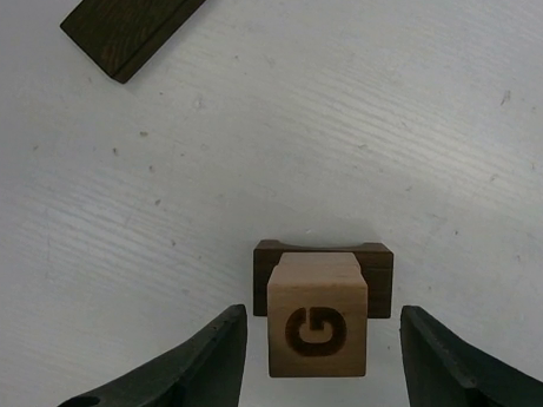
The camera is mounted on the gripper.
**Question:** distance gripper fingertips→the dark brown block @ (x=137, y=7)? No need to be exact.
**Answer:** About 0.14 m

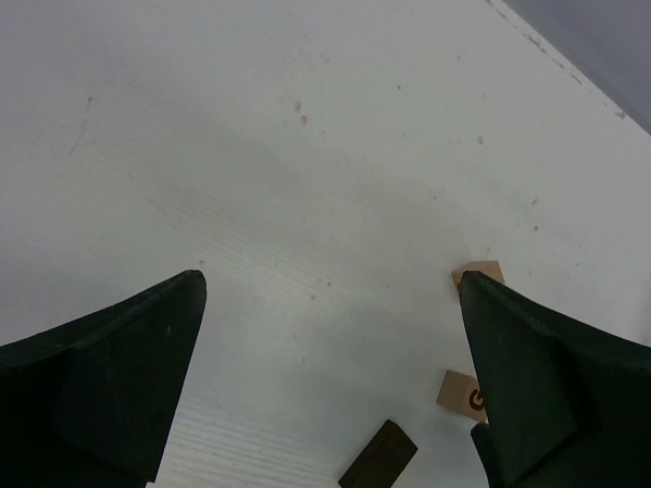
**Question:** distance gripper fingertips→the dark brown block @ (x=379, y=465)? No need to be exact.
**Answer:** About 0.23 m

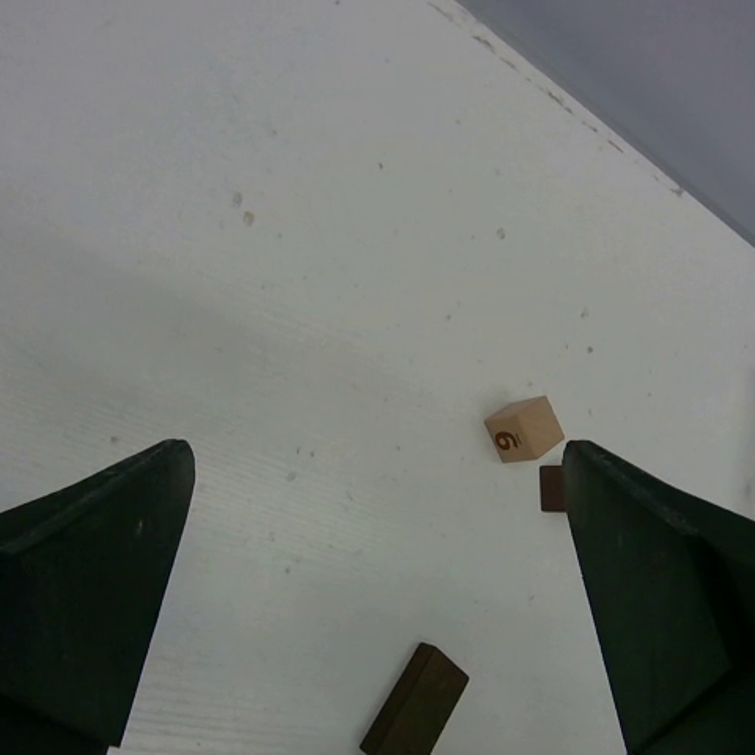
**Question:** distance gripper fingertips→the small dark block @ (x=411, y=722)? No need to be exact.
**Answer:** About 0.21 m

